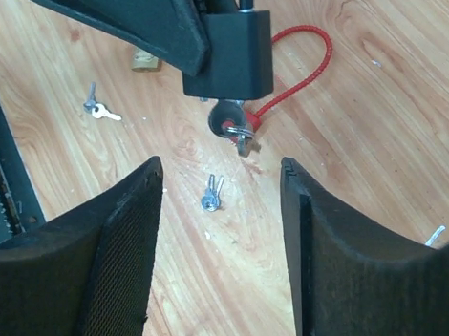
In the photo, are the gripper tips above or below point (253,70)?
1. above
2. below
2
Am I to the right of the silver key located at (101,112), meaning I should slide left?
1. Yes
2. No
1
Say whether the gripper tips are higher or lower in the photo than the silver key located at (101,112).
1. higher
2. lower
2
